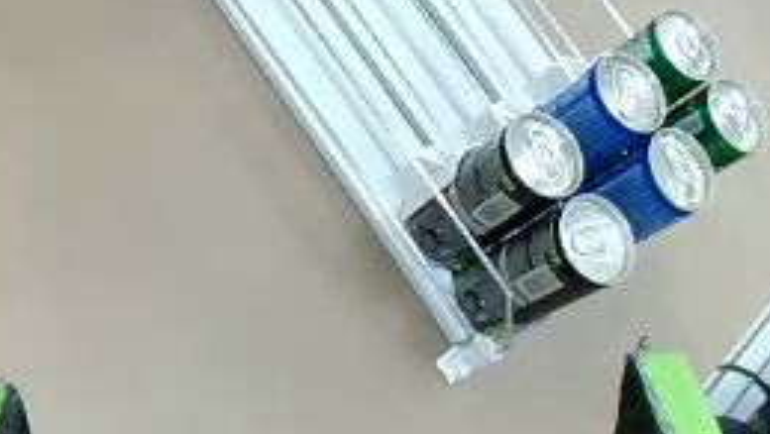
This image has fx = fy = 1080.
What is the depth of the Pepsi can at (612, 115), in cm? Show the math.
Physical span ≈ 5.2 cm
Edge pixels: (580, 78), (638, 145)
Apparent span = √((638 - 580)² + (145 - 78)²) = 89 px
Distance from the camera = focal length × physical span / apparent span = 1080 × 5.2 / 89 = 63.1 cm
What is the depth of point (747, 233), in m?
0.79
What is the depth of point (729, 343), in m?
0.74
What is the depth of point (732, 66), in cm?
87.4
